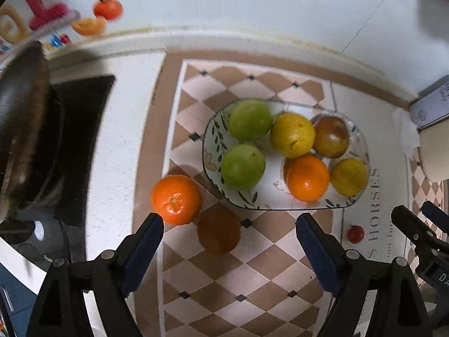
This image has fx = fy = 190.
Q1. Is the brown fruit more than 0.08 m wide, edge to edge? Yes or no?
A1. no

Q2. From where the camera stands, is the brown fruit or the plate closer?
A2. the brown fruit

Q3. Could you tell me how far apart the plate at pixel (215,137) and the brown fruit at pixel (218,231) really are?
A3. 0.125 m

